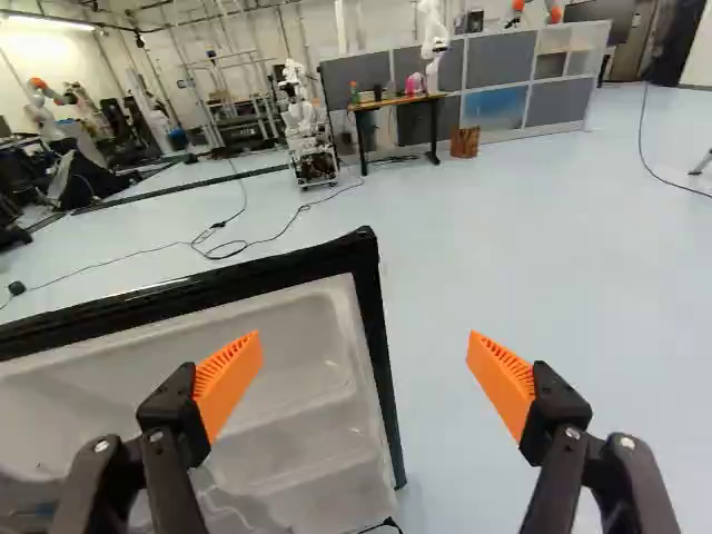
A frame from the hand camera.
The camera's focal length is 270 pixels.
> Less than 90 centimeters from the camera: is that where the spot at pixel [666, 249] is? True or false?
false
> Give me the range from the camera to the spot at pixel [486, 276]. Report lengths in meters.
1.469 meters
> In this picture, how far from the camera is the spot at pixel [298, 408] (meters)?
0.322 meters
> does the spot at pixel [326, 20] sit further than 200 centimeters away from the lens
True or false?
true
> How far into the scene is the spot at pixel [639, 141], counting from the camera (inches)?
119.3 inches
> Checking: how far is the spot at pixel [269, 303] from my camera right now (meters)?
0.276 meters
